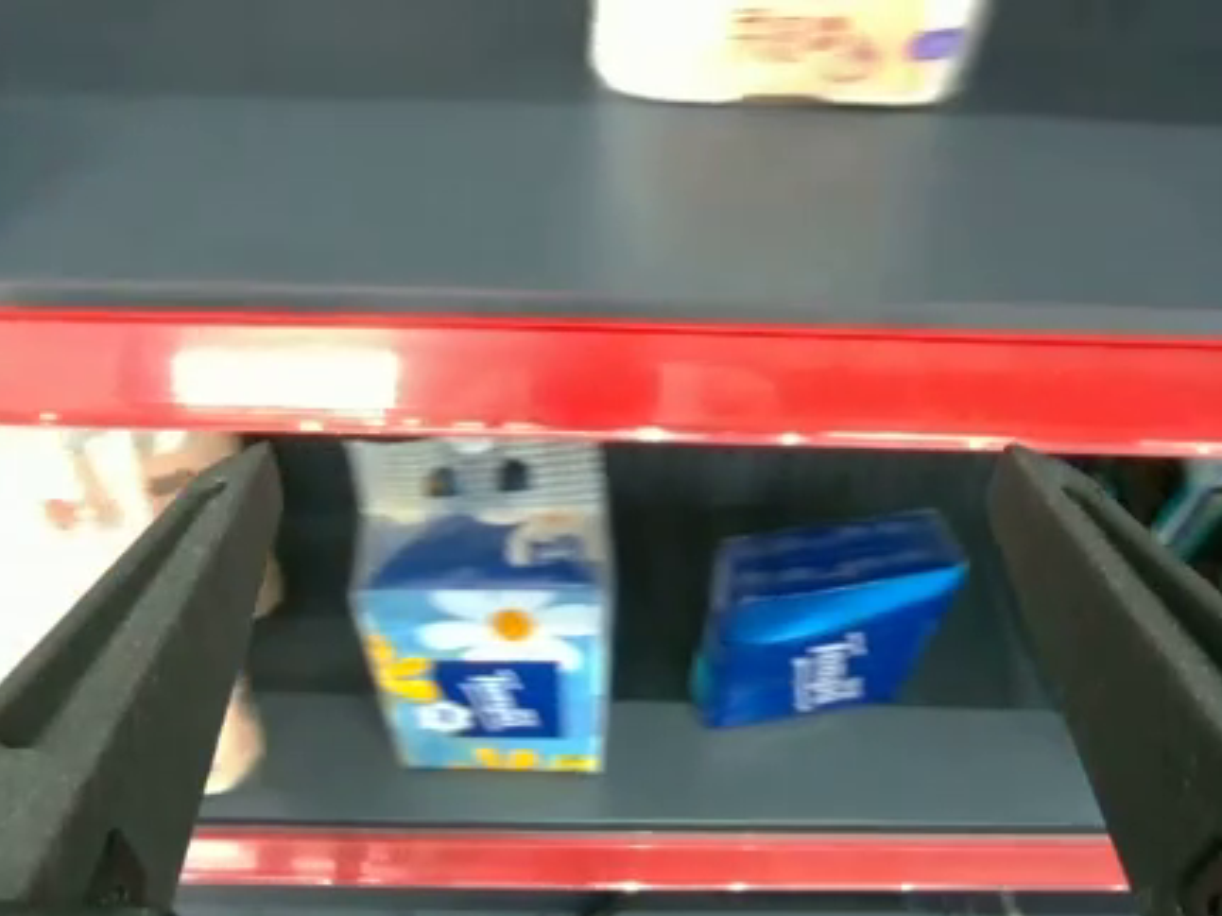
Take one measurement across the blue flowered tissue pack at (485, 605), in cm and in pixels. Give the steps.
True size ~ 13.2 cm
Endpoints: (355, 605), (611, 605)
Size in the image = 611 - 355 = 256 px
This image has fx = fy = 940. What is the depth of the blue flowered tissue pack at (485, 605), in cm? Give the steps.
Distance = focal length * true size / size in the image = 940 * 13.2 / 256 = 48.5 cm
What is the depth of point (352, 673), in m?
0.66
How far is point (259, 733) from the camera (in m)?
0.63
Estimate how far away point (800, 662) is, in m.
0.58
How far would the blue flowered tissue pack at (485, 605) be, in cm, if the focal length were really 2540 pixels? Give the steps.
Distance = focal length * true size / size in the image = 2540 * 13.2 / 256 = 131.0 cm
